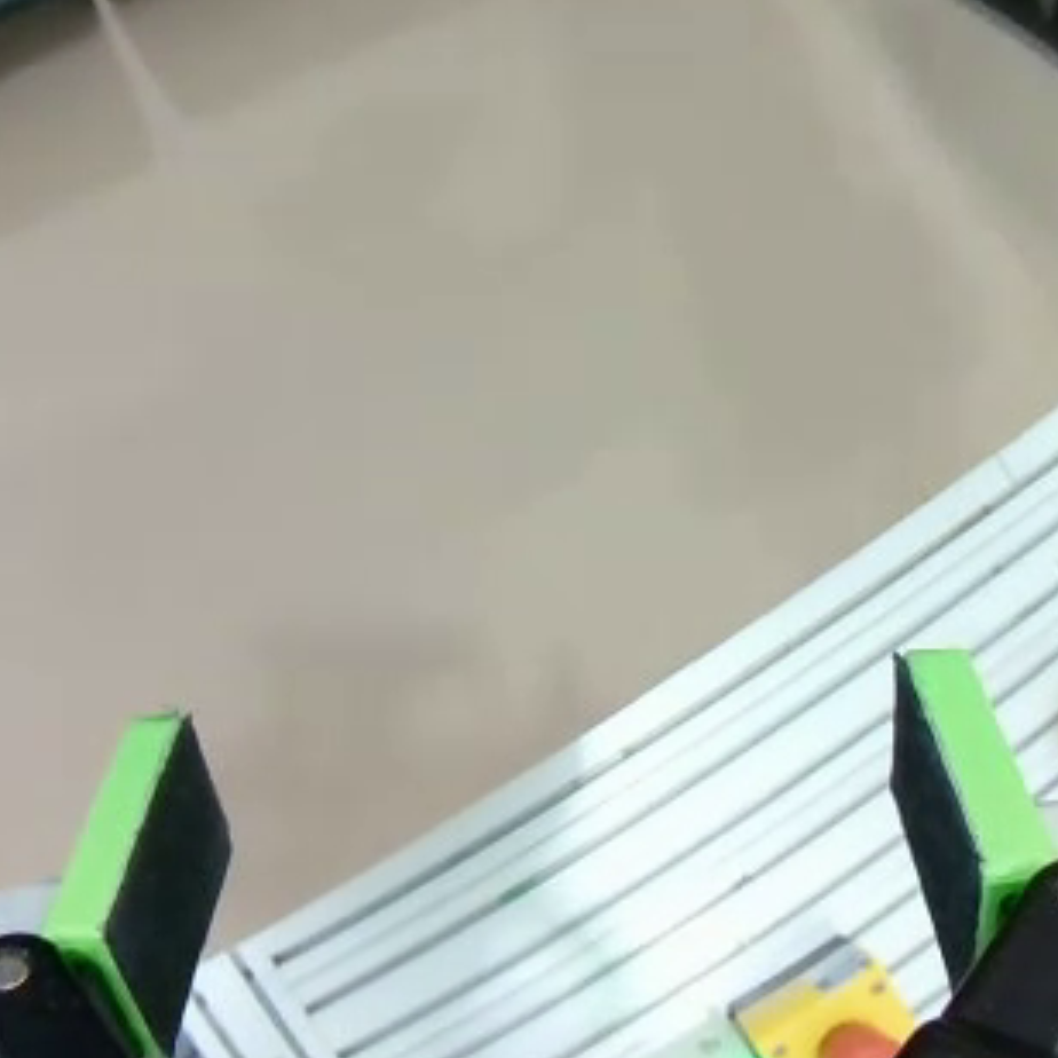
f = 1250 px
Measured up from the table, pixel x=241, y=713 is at 0.0 centimetres.
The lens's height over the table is 49.3 centimetres.
